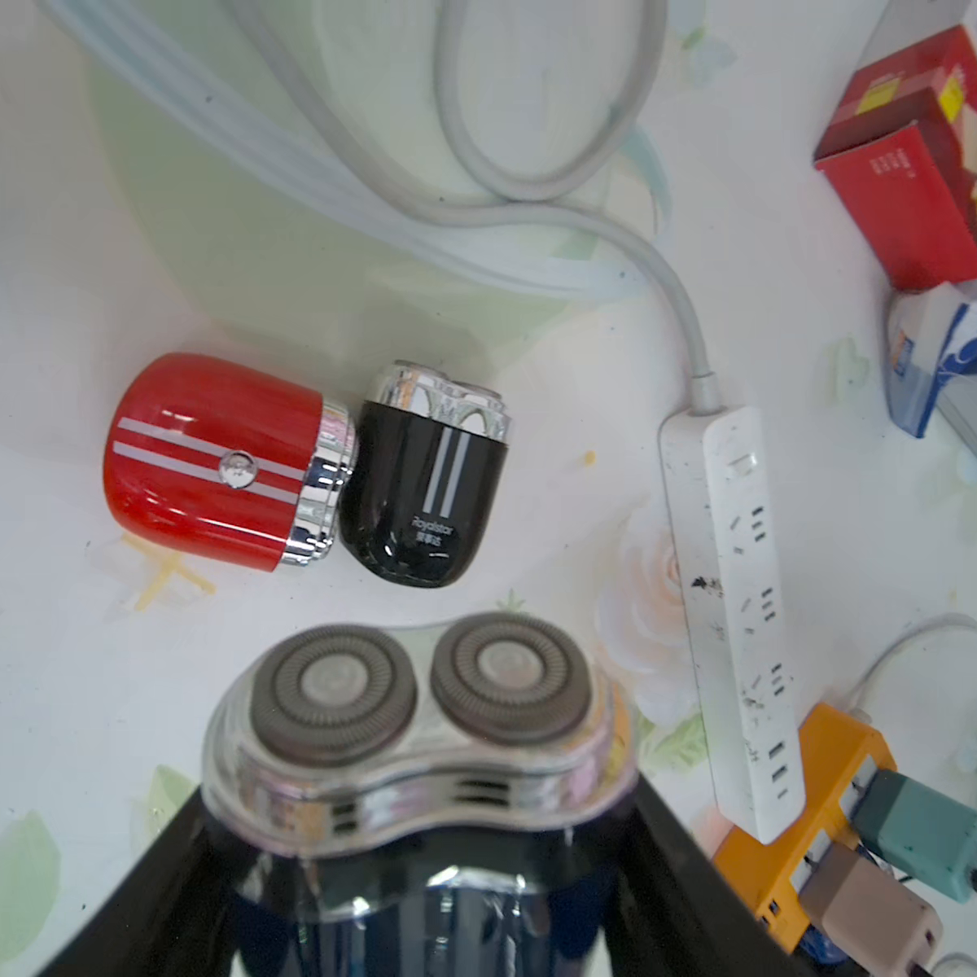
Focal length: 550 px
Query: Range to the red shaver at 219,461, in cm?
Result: around 15.7 cm
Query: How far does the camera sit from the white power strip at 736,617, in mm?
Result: around 266 mm
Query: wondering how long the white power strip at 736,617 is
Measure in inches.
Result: around 8.7 in
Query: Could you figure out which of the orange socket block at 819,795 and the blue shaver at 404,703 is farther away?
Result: the orange socket block
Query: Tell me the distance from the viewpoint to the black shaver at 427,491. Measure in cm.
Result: around 18.3 cm
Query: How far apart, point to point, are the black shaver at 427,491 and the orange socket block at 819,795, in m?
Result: around 0.304 m
